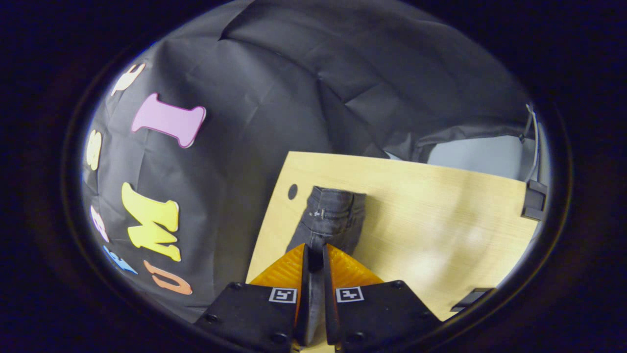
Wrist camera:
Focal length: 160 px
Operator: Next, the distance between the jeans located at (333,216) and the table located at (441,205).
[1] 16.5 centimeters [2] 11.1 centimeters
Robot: 1
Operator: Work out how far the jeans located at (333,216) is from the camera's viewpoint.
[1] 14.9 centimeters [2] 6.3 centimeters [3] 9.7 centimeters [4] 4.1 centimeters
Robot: 1
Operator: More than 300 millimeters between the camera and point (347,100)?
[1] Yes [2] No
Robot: 1
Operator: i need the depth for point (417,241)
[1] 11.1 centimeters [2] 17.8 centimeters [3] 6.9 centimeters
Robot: 2
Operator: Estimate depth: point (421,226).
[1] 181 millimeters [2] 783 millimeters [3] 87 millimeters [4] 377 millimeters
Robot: 1
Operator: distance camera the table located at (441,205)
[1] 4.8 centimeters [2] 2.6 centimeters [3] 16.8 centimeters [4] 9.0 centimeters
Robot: 3
